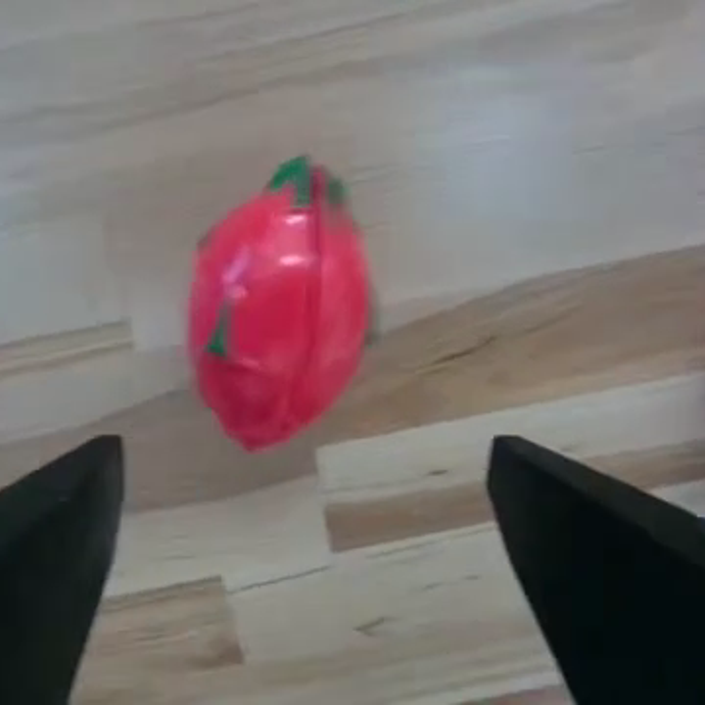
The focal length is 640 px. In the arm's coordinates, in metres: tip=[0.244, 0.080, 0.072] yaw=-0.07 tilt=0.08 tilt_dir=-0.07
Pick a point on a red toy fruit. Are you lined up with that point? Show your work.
Red toy fruit: at (279, 300)
Going straight down, the gripper lands at: (291, 372)
Error right in the image ≈ -0.003 m
Error up in the image ≈ 0.018 m
Image right, in the arm's axes = (cos(yaw), sin(yaw)) = (cos(-0.07), sin(-0.07)) = (0.998, -0.070)
Image up, in the arm's axes = (-sin(yaw), cos(yaw)) = (0.070, 0.998)
Move = error right × image right + error up × image up = -0.003 × (0.998, -0.070) + 0.018 × (0.070, 0.998) = (-0.002, 0.018) m
Target = tip + move = (0.244, 0.080) + (-0.002, 0.018) = (0.242, 0.098) m
Distance to move = √((-0.002)² + 0.018²) = 0.018 m
Lined up (within 0.02 m)? 0.018 < 0.02, so yes
